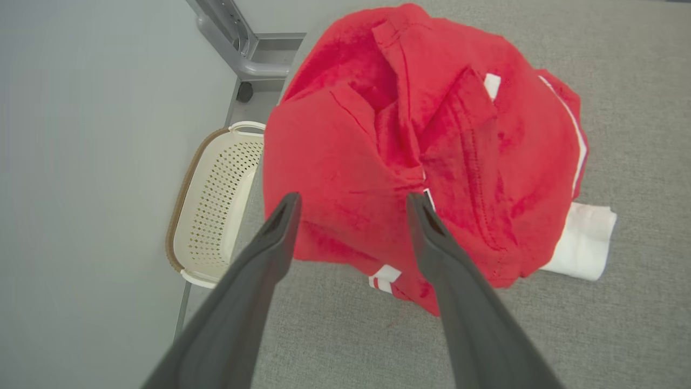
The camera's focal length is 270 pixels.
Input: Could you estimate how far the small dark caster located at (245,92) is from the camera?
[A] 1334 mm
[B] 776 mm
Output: [B] 776 mm
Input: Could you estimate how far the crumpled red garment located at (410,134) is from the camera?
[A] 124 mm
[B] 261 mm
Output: [A] 124 mm
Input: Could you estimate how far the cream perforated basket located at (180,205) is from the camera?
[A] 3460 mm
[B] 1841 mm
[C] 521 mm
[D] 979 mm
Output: [C] 521 mm
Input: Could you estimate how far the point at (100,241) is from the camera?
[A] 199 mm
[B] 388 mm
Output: [B] 388 mm
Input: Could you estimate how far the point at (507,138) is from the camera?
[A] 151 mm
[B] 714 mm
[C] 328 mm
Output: [A] 151 mm
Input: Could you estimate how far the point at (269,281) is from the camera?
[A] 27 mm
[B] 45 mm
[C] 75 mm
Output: [C] 75 mm
